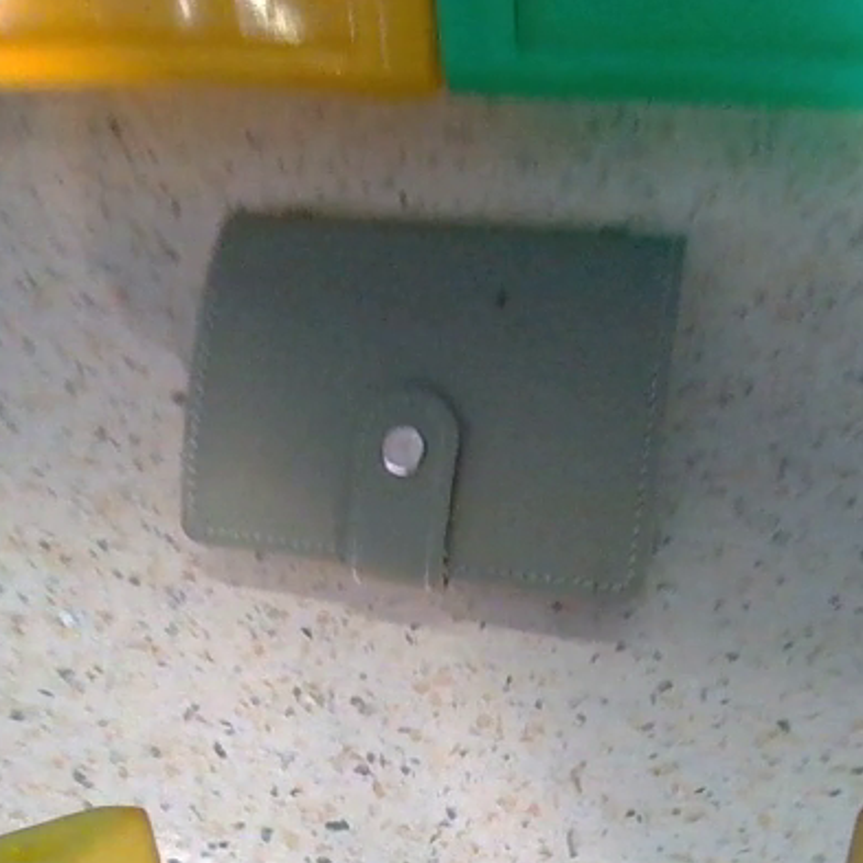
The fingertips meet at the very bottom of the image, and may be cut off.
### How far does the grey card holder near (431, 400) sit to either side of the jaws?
left 0.014 metres

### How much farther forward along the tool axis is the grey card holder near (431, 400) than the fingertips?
approx. 0.102 metres

